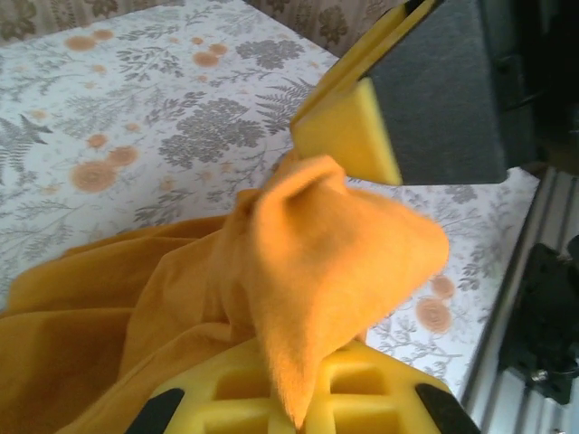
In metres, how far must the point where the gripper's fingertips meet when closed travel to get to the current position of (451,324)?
0.336

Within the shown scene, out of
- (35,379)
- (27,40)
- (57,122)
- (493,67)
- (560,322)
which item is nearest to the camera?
(493,67)

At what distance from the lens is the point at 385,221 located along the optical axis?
75 millimetres

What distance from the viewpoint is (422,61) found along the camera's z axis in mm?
96

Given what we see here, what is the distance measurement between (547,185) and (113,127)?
0.647 m

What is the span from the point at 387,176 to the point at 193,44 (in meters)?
0.576

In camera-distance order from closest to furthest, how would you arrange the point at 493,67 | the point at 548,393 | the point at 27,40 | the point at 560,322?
the point at 493,67 → the point at 548,393 → the point at 560,322 → the point at 27,40

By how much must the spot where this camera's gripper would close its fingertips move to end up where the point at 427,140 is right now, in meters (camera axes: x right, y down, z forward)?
(0.039, -0.058, 0.013)

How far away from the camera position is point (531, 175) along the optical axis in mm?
567

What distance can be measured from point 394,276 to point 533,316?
1.346 ft

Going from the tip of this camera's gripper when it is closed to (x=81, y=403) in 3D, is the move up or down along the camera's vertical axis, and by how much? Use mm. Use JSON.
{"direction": "down", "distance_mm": 102}

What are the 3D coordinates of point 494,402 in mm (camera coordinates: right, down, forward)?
(193, 177, 333)

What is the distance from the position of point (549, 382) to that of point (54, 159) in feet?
1.868

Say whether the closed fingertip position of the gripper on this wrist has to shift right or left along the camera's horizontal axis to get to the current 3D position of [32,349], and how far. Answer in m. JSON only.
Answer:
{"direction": "left", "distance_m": 0.182}

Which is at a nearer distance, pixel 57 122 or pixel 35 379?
pixel 35 379

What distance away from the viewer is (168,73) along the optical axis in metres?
0.520

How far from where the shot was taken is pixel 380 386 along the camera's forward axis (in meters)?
0.068

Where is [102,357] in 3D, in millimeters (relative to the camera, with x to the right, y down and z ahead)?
(-143, 106, 263)

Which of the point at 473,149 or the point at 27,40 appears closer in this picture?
the point at 473,149

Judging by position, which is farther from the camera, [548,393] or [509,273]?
[509,273]

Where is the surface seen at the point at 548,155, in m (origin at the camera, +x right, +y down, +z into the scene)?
(0.082, -0.020, 0.111)

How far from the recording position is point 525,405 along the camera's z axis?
33.8 centimetres

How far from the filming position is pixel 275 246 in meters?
0.071

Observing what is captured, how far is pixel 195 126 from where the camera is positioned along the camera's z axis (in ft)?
1.531

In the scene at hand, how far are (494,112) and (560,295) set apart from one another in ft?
1.161

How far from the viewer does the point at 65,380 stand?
251 mm

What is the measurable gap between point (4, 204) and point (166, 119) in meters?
0.205
